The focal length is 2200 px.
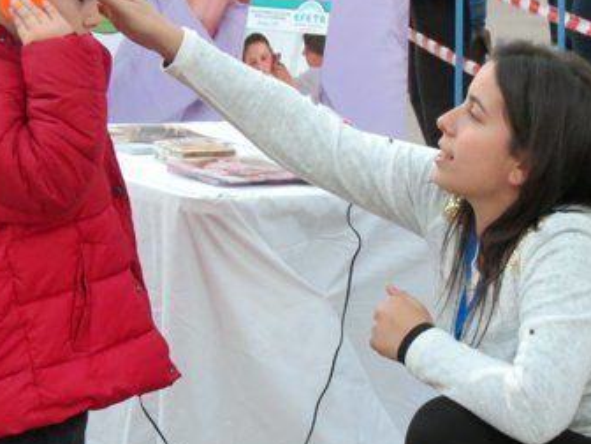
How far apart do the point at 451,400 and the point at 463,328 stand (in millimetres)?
174

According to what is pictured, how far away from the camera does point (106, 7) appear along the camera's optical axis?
367 cm

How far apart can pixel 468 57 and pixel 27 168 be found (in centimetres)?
501

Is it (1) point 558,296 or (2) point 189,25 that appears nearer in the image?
(1) point 558,296

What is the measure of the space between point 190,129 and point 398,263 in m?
0.69

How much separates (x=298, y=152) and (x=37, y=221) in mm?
604

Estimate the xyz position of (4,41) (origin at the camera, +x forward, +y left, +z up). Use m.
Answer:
(3.40, 0.45, 0.28)

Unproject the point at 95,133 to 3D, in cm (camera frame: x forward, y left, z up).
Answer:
(334, 30, 13)

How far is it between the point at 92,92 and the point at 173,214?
20.6 inches

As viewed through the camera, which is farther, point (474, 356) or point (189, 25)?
point (189, 25)

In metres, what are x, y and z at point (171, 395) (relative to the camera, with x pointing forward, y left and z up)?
(3.89, 0.22, -0.31)

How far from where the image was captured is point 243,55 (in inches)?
181

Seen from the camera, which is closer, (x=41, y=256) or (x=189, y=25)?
(x=41, y=256)

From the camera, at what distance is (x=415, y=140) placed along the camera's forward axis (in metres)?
9.05

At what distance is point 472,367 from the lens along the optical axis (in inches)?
134

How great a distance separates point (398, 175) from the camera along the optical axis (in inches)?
149

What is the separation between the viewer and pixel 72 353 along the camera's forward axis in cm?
343

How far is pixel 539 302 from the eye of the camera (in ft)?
11.2

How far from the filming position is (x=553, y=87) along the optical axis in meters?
3.50

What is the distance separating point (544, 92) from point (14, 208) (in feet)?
2.80

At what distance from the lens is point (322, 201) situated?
3922 millimetres
